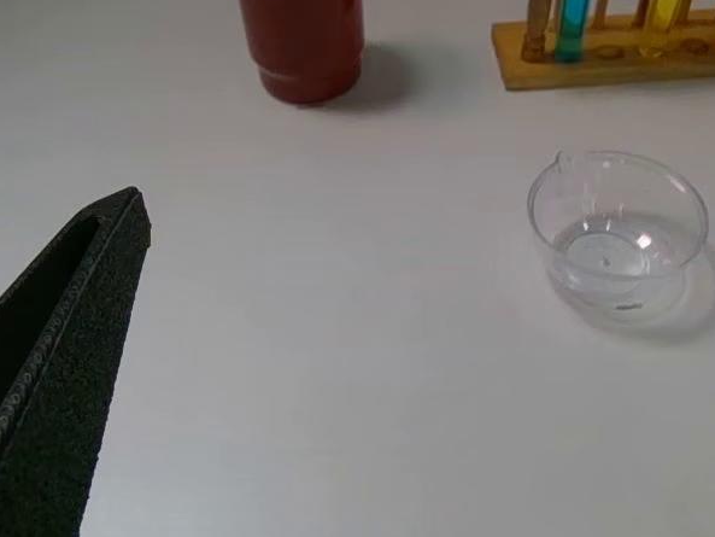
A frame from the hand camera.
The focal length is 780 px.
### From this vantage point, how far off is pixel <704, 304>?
38.9 cm.

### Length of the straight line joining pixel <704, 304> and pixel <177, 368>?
26.6 cm.

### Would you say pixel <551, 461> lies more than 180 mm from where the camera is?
Yes.

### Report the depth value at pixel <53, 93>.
54.2 cm.

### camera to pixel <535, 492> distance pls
33.4 cm.

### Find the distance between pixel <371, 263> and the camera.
42.3 cm.

